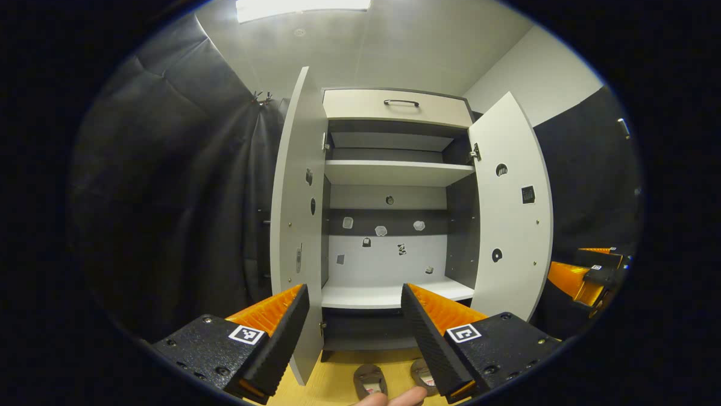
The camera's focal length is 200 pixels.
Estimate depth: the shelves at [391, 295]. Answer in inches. about 21.2 in
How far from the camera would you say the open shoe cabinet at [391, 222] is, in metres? about 0.733 m
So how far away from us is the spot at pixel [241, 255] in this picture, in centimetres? about 68.6 cm
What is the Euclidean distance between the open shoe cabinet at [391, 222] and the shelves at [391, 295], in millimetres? about 311 mm
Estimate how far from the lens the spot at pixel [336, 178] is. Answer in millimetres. about 674 mm
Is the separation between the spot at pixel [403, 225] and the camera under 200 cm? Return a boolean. true
